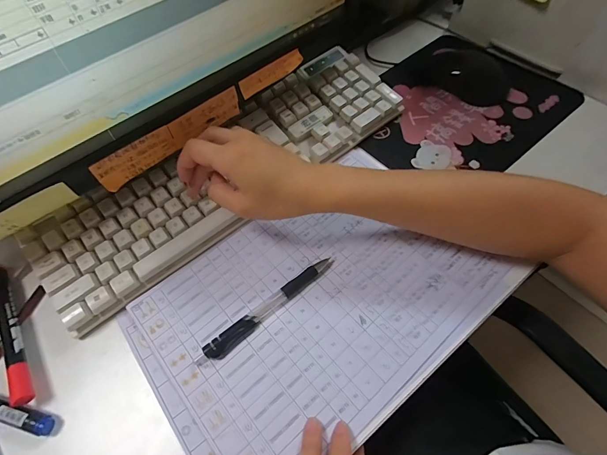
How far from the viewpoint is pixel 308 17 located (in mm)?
348

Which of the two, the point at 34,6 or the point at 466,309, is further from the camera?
the point at 466,309

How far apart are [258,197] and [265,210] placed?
0.043 ft

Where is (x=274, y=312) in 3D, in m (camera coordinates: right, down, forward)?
(-0.027, 0.078, 0.310)

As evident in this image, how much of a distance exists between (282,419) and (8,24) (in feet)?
1.09

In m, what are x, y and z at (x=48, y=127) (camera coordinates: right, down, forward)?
(-0.198, -0.078, 0.252)

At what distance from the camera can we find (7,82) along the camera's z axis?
0.725 feet

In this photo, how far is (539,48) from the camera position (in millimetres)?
438

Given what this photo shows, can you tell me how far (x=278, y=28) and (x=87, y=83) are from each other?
0.18 m

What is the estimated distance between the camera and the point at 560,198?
0.875ft

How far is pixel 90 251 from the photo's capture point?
313 millimetres

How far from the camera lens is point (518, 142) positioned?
0.41 metres

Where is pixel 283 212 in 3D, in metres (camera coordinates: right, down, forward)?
(-0.018, -0.012, 0.288)

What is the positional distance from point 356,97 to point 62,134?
30.4 cm

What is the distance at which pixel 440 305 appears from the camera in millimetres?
309

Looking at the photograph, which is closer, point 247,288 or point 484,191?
point 484,191

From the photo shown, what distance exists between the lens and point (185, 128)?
32.2 cm

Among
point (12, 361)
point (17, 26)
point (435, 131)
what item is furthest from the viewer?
point (435, 131)

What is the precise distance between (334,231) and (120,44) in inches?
9.68

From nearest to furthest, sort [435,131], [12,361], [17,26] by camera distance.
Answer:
[17,26]
[12,361]
[435,131]

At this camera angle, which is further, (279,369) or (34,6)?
(279,369)

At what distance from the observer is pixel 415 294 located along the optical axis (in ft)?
1.04

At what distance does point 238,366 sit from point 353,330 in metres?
0.10
